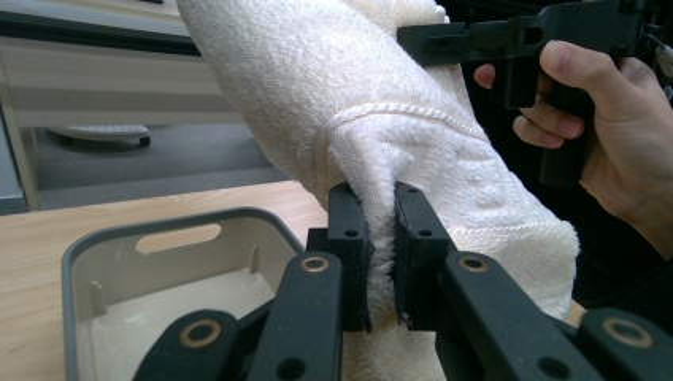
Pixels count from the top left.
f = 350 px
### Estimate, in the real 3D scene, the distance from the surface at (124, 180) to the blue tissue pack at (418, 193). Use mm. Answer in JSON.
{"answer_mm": null}

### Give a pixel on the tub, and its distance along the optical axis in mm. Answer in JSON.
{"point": [111, 238], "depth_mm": 315}

